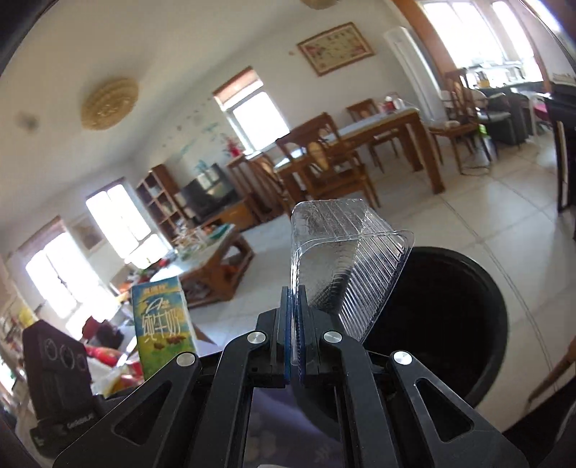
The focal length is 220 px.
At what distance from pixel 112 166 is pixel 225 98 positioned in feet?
9.215

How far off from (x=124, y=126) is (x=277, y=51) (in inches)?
106.11

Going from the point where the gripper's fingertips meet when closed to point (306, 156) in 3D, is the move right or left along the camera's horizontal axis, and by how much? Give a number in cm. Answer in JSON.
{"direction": "right", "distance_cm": 12.3}

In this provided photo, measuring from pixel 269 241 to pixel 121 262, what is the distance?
2881 mm

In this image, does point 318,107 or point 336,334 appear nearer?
point 336,334

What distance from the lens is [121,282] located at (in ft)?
9.874

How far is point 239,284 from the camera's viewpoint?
2239mm

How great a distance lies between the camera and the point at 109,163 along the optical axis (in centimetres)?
325.0

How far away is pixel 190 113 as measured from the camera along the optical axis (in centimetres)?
324.5

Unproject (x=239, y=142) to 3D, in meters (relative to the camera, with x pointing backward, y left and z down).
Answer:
(-3.293, 0.794, -1.594)

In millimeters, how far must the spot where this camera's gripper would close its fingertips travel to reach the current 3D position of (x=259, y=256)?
2452

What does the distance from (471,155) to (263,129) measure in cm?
307.8

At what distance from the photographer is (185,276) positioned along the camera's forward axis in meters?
2.001

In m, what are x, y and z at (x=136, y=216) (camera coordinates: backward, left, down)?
(-3.896, 3.210, -0.538)

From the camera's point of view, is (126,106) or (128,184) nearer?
(126,106)

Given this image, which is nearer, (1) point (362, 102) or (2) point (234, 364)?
(2) point (234, 364)

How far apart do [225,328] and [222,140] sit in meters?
3.087

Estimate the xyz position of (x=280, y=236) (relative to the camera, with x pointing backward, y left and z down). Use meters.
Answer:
(-2.705, 0.100, -0.065)

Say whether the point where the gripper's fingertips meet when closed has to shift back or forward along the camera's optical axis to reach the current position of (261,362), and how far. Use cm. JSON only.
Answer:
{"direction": "back", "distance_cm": 5.6}

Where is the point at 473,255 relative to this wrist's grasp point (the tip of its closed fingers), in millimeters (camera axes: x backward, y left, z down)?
(-835, -1069, 45)

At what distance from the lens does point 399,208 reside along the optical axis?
1.822 meters

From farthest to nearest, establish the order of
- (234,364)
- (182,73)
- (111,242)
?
(111,242) > (182,73) > (234,364)

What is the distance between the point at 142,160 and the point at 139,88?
2384 mm

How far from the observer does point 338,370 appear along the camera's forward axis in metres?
0.066

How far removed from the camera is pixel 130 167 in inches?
154.25

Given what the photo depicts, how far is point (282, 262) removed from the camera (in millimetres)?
2140

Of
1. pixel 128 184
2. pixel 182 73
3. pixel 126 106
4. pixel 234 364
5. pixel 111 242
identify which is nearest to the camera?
pixel 234 364
